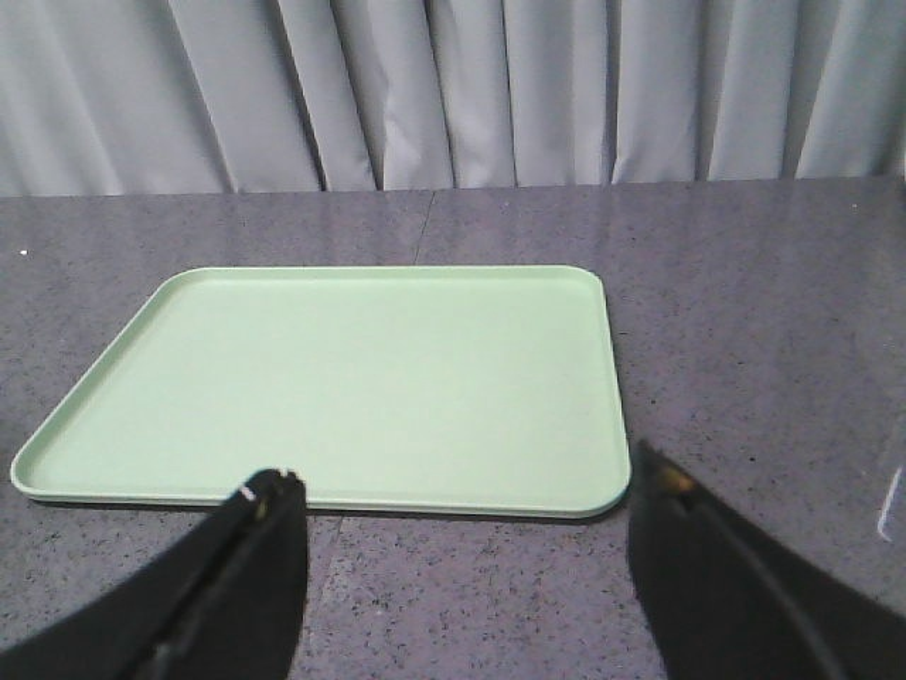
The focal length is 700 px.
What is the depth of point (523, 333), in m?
0.528
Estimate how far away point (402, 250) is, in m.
0.665
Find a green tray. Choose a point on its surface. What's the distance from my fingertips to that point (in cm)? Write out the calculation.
Where the fingertips would meet: pixel (466, 515), depth ≈ 11.7 cm
Green tray: pixel (411, 388), depth ≈ 48.0 cm
Forward = object depth − fingertip depth = 48.0 − 11.7 = 36.3 cm
Right of the fingertips ≈ -2.9 cm
Down from the fingertips ≈ 1.3 cm
Straight-line distance = √(forward² + right² + down²) = √(36.3² + (-2.9)² + 1.3²) = 36.4 cm
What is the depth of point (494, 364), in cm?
49.8
